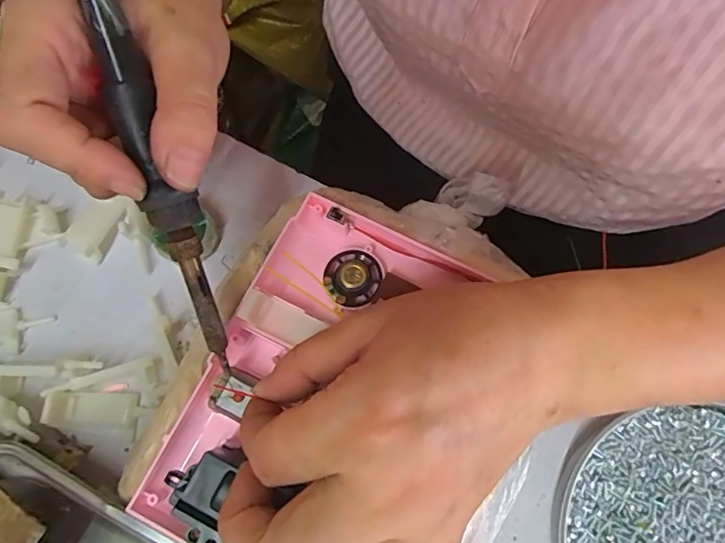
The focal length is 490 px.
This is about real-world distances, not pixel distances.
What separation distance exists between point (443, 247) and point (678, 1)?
0.129m

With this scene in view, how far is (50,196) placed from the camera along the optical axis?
11.44 inches

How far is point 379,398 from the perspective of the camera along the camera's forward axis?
0.146 meters

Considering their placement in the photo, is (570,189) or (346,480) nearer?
(346,480)

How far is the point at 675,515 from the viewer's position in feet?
0.759

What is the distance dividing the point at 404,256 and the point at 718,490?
184 mm

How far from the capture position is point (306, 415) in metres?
0.157

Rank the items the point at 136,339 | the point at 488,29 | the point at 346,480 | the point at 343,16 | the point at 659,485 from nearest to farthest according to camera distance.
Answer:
the point at 346,480 → the point at 488,29 → the point at 659,485 → the point at 136,339 → the point at 343,16

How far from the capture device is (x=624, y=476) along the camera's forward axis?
0.239m

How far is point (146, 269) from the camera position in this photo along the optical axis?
0.277m

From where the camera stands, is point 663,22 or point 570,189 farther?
point 570,189

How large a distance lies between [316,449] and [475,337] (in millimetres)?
62

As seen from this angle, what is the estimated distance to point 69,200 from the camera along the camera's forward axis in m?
0.291

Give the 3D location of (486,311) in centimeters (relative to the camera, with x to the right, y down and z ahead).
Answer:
(4.3, 1.4, 17.0)

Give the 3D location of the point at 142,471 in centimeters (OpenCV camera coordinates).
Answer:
(-9.5, 8.6, 21.3)

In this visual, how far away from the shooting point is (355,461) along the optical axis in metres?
0.146

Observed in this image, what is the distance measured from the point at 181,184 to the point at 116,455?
158 millimetres

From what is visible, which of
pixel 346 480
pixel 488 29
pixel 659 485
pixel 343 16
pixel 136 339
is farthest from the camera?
pixel 343 16

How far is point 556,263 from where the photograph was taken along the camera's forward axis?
335 millimetres

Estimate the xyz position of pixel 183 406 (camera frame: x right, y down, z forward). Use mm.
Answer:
(-79, 59, 217)

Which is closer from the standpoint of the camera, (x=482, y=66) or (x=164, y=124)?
(x=164, y=124)

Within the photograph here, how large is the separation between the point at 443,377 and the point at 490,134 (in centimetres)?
19.9

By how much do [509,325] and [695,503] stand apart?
0.154 meters
